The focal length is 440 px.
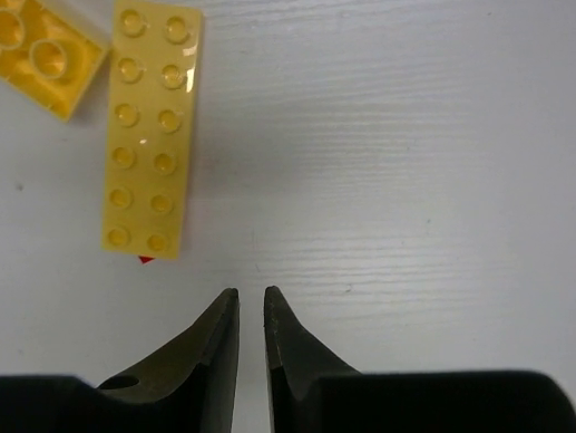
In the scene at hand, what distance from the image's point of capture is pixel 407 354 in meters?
0.223

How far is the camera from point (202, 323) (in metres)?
0.107

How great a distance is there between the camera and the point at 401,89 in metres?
0.179

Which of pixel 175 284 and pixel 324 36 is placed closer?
pixel 324 36

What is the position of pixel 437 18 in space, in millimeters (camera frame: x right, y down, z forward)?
(56, -74, 170)

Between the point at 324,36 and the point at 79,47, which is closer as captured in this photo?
the point at 79,47

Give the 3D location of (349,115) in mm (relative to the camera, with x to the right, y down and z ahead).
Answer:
(25, -41, 181)

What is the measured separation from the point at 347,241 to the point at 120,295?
11.0cm

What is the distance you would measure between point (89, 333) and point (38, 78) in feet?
0.402

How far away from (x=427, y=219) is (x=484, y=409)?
17.3cm

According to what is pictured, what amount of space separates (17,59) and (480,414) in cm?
17.5

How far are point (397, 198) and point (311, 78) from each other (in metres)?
0.062

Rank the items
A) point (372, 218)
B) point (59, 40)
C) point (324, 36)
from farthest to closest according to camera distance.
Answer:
point (372, 218) > point (324, 36) > point (59, 40)

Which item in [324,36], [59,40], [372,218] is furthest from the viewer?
[372,218]

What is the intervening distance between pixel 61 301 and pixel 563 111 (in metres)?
0.237

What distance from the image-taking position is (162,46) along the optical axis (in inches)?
6.16

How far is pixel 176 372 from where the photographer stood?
0.253ft

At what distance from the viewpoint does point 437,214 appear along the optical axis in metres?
0.198

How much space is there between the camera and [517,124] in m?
0.186

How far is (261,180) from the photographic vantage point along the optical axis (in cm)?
18.9

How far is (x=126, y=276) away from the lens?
202 mm

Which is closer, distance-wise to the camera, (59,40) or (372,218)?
(59,40)

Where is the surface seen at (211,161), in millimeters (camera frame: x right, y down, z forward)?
(-32, -23, 185)
